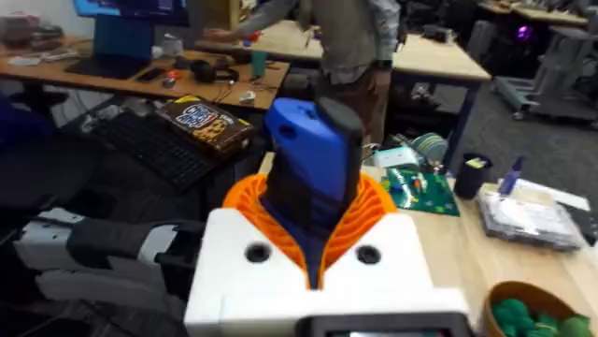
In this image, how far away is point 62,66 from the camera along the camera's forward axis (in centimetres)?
158.8

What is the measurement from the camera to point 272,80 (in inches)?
66.27

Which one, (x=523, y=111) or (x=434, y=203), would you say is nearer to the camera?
(x=434, y=203)

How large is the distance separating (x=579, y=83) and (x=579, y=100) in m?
0.403

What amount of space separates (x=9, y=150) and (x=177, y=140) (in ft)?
3.773

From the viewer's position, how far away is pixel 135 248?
397mm

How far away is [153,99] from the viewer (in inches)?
57.33

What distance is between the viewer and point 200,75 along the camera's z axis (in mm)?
1569

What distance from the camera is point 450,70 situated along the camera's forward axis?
6.866 ft

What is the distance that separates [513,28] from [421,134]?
3.267 metres

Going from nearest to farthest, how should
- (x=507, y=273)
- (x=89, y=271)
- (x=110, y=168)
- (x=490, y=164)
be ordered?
(x=89, y=271), (x=507, y=273), (x=490, y=164), (x=110, y=168)

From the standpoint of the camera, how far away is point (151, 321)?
1370 mm

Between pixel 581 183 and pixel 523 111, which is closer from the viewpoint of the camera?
pixel 581 183

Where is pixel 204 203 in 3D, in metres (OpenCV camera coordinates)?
(-0.321, 0.130, 1.110)

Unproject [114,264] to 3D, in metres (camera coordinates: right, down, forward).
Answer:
(-0.225, 0.120, 0.407)

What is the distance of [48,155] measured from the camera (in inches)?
60.56

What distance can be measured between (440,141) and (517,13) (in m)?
4.008
